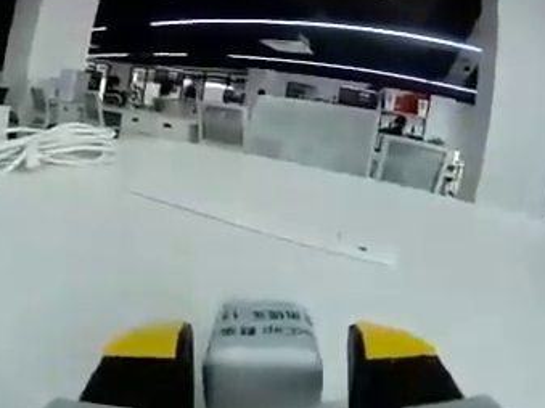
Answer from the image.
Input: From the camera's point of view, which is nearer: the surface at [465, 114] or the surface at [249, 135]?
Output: The surface at [249, 135].
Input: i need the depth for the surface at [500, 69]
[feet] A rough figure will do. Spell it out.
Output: Six feet.
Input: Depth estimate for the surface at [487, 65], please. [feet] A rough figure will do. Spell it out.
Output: Seven feet.
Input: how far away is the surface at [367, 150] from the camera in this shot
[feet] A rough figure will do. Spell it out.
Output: Four feet.
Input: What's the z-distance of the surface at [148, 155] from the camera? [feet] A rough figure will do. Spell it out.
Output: Two feet.
